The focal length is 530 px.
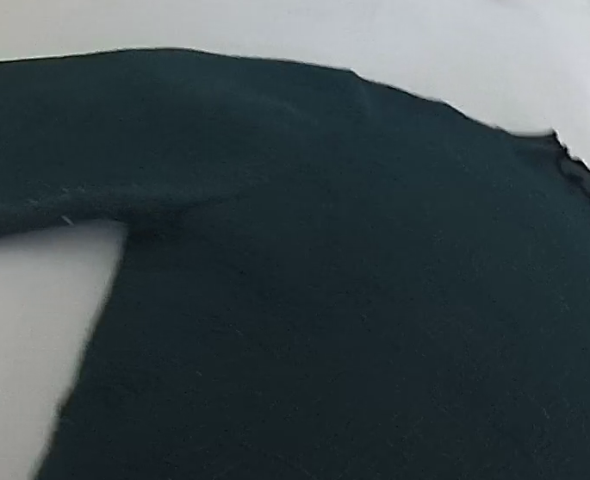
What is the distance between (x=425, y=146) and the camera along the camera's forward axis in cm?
31.1

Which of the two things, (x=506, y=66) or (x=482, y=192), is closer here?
(x=482, y=192)

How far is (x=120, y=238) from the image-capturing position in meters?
0.23

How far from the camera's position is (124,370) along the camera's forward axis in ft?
0.60

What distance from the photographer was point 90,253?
0.22 metres

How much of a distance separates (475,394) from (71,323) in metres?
0.17

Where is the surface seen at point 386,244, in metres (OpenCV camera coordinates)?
(0.043, 0.002, 0.250)

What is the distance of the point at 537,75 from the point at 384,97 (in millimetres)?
271

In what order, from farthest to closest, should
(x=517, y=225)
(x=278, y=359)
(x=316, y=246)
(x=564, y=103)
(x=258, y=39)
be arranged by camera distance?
(x=564, y=103) → (x=258, y=39) → (x=517, y=225) → (x=316, y=246) → (x=278, y=359)

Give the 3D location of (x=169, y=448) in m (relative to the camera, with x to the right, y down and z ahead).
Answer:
(-0.046, 0.067, 0.167)

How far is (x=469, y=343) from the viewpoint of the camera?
0.23 m

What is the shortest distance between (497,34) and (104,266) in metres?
0.51

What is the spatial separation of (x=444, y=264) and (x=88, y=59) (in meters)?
0.23

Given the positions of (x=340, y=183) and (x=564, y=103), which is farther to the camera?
(x=564, y=103)

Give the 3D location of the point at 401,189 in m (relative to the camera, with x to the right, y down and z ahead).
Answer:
(0.056, -0.027, 0.279)

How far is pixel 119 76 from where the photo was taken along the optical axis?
0.911 feet

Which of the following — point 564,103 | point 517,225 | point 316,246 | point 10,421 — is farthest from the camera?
point 564,103

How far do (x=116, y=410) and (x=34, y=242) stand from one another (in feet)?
0.29

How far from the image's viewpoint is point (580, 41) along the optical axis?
673mm

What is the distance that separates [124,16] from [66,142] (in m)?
0.16

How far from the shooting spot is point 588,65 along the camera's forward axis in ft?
2.00

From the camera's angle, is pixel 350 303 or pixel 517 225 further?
pixel 517 225

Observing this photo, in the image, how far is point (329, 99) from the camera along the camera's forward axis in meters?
0.31
